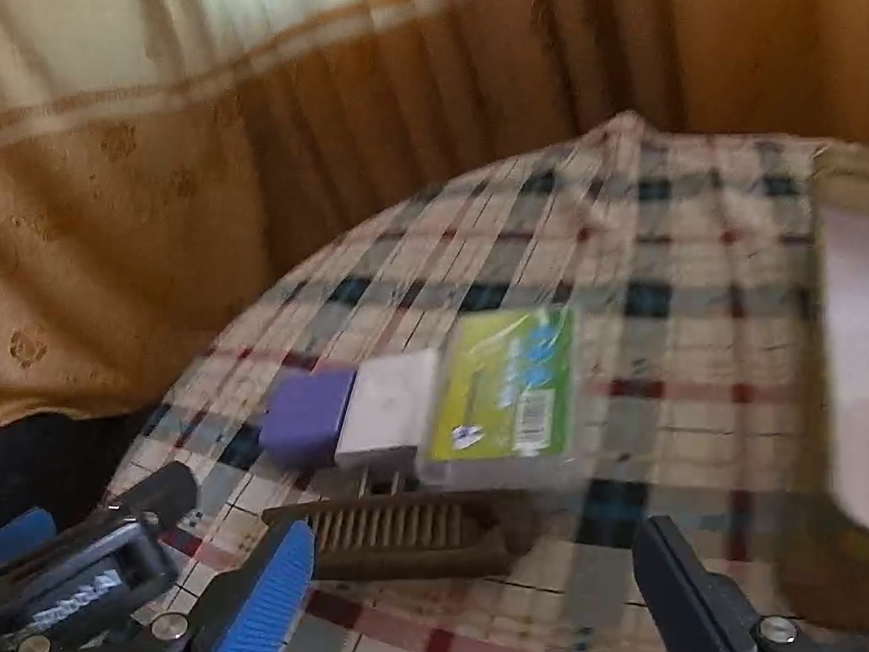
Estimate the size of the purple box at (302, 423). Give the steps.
Actual size ≈ 4.2 cm
Edges: (290, 468), (316, 372)
Size in the image = sqrt((316 - 290)^2 + (468 - 372)^2) = 99 px
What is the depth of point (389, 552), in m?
0.152
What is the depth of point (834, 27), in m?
0.285
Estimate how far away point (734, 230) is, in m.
0.233
